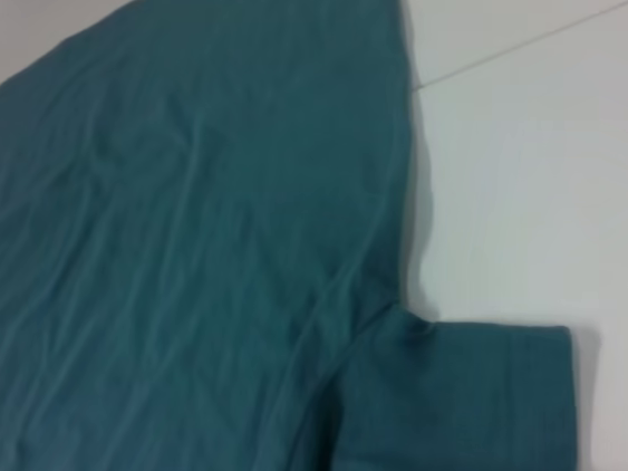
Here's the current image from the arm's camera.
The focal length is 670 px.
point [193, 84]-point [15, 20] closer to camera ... Point [193, 84].
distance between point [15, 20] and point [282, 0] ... 19.4 inches.
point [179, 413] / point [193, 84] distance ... 10.7 inches.
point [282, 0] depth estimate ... 20.0 inches.
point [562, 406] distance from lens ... 9.3 inches.
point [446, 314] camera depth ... 11.1 inches.
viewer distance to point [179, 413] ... 12.9 inches.
